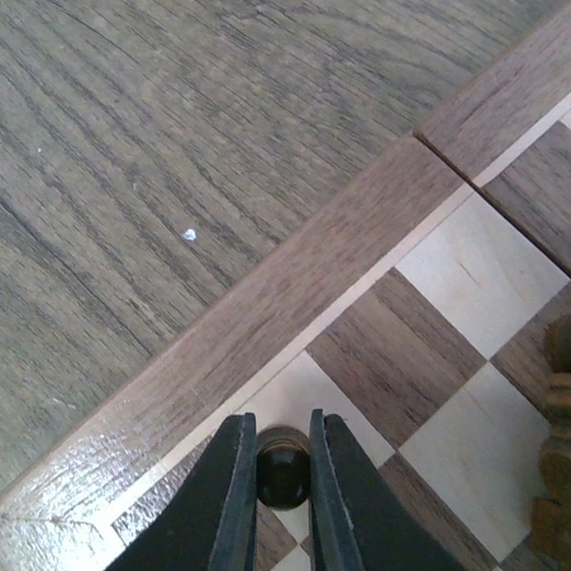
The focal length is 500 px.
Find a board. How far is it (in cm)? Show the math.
Location: (398, 317)
Edge pixels: (306, 226), (542, 491)
Apparent span = √((542 − 306)² + (491 − 226)²) = 355 px
Actual span ≈ 8.0 cm
Distance from the camera = focal length × actual span ÷ apparent span = 500 × 8.0 ÷ 355 = 11.3 cm
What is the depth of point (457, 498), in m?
0.107
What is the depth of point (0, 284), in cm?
15.3
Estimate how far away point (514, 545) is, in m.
0.104
